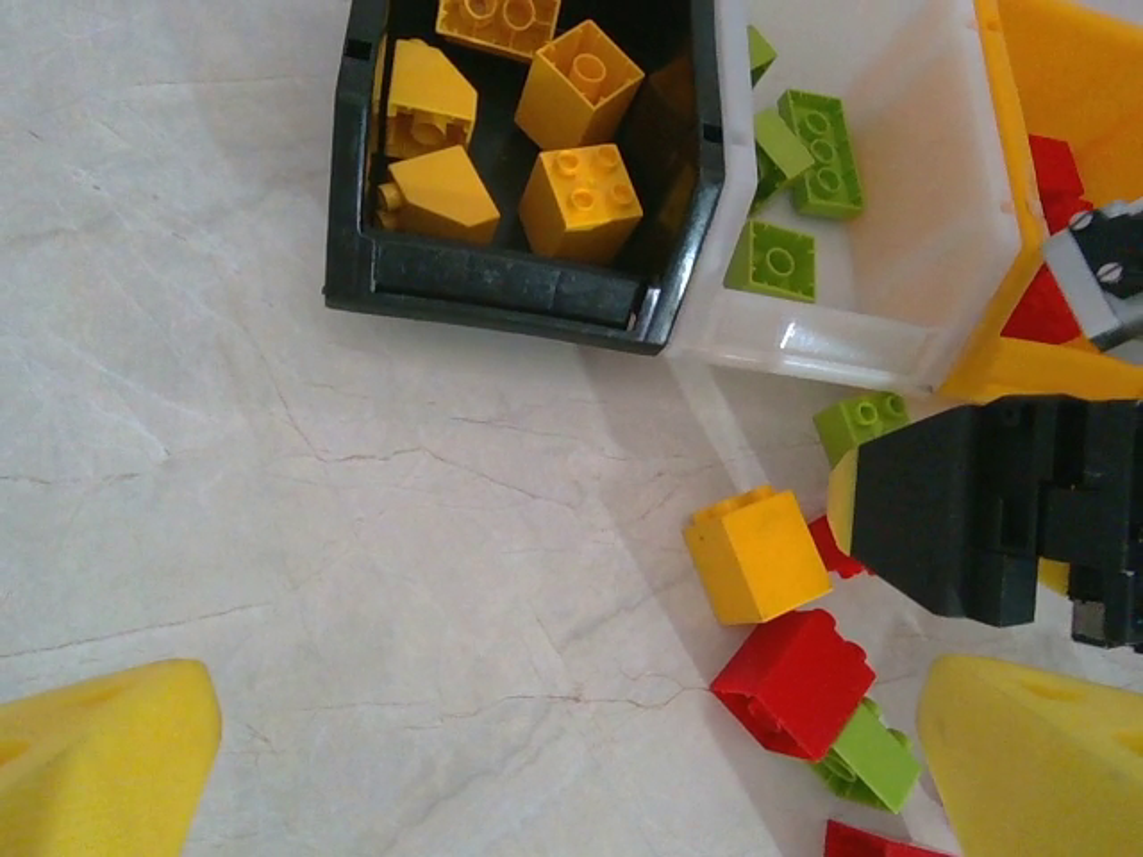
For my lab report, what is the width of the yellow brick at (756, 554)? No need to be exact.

4 centimeters

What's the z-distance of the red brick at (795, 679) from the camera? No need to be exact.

23 centimeters

